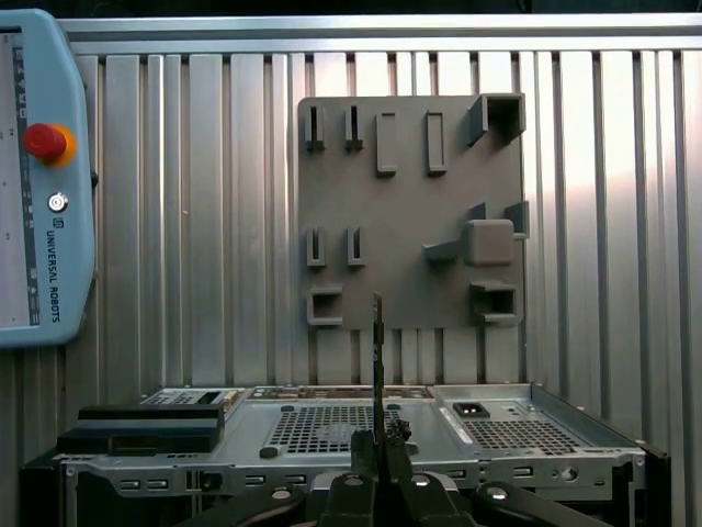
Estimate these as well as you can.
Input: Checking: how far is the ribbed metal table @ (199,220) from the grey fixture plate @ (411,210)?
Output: 0.199 m
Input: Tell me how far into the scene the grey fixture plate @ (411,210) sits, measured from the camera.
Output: 0.403 m
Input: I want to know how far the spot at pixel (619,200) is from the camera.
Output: 0.412 m
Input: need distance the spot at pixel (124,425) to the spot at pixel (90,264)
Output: 0.173 m
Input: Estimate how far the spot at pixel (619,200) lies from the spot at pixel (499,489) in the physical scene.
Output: 0.393 m
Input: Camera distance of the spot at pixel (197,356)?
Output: 0.404 m
